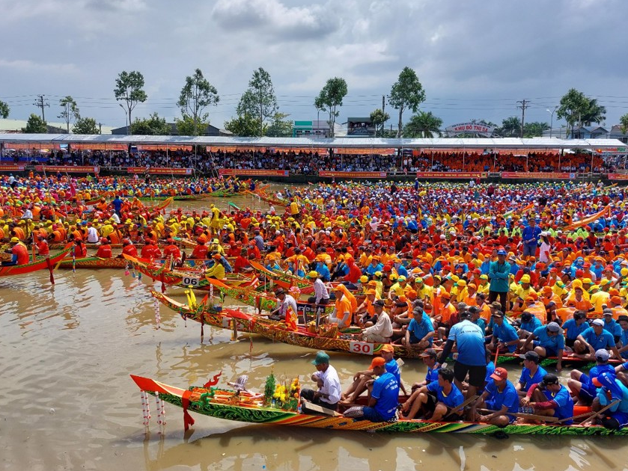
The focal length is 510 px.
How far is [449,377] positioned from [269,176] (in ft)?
123

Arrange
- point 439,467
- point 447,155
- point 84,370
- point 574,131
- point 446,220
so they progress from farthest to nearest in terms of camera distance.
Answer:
1. point 574,131
2. point 447,155
3. point 446,220
4. point 84,370
5. point 439,467

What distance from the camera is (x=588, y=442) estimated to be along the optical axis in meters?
6.99

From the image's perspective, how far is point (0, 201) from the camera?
2603cm

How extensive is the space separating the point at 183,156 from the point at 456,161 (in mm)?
25006

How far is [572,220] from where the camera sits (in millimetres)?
21746

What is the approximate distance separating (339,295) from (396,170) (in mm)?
34636

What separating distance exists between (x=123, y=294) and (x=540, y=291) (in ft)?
35.7

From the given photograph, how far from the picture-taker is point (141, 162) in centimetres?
4533

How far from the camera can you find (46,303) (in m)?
13.4

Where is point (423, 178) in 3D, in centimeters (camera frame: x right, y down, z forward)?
(903, -472, 4175)

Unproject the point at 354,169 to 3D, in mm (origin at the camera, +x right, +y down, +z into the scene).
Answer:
(3570, -5837, 44670)

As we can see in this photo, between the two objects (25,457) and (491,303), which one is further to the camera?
(491,303)

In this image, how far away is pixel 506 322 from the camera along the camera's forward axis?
9129 mm

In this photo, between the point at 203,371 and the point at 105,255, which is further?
the point at 105,255

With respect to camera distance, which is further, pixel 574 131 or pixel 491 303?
pixel 574 131

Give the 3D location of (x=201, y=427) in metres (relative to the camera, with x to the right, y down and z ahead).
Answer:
(-1.65, 2.83, 7.45)

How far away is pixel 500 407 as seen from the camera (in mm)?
6932

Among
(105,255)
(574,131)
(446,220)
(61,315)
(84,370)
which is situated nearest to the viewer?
(84,370)

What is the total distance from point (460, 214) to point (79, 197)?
20778 mm

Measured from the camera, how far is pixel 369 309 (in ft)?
34.0

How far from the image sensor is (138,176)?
42.5m

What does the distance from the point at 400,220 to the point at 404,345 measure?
11128mm
